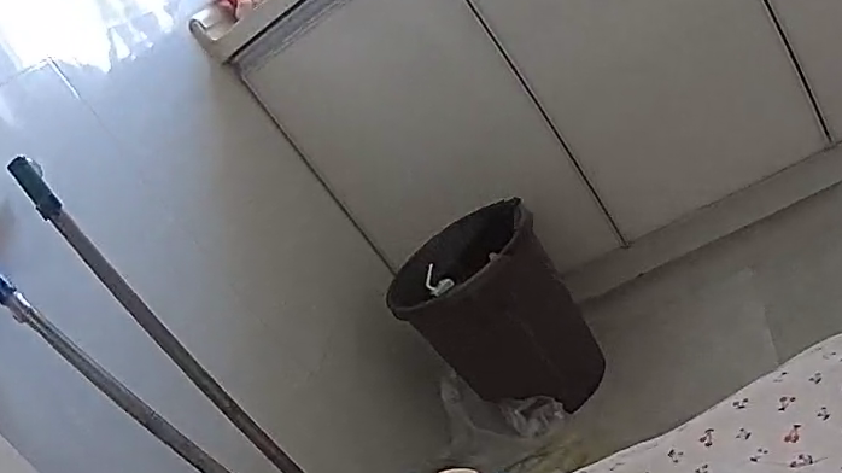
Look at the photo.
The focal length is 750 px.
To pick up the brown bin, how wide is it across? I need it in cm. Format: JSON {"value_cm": 21.3}
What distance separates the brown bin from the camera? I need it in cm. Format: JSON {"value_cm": 107.2}
